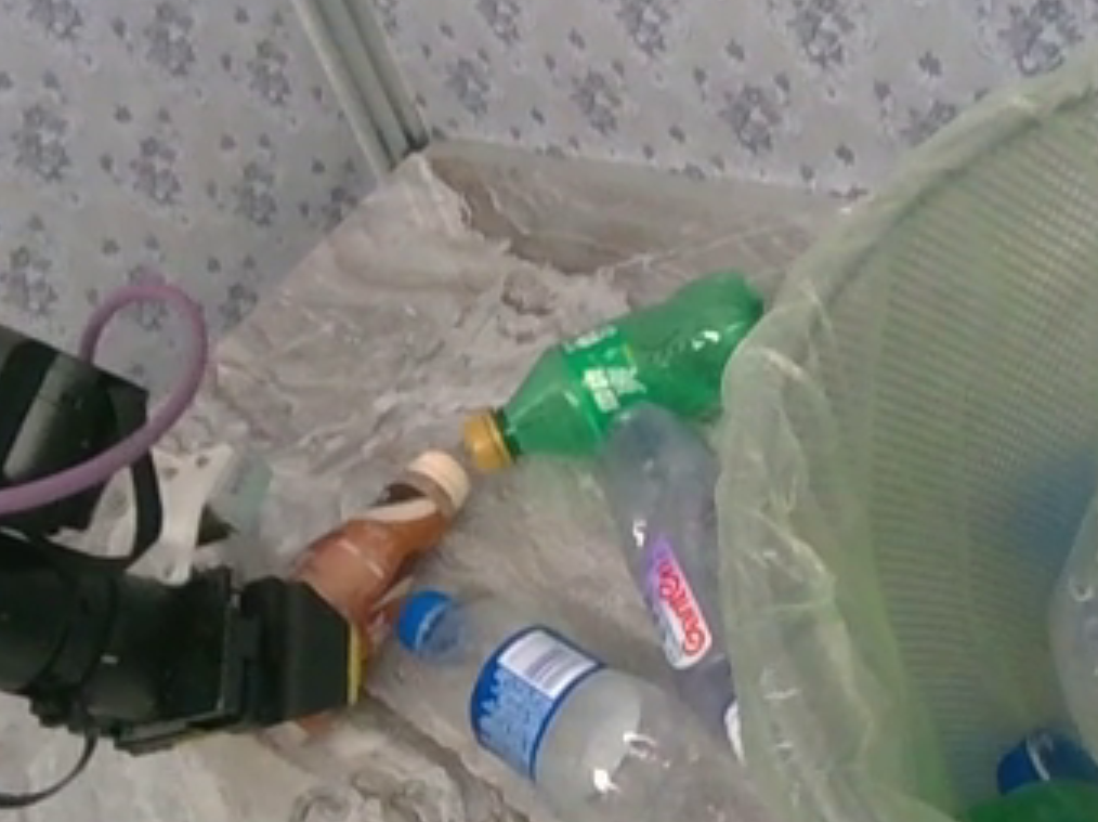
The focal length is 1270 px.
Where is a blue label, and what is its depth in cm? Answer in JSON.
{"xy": [527, 680], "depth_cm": 49.9}
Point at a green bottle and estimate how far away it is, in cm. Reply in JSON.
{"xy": [664, 355], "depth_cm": 61.3}
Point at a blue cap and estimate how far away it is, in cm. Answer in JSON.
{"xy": [427, 609], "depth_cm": 56.9}
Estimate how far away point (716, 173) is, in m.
0.807
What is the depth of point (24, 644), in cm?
44.1
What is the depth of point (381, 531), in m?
0.604
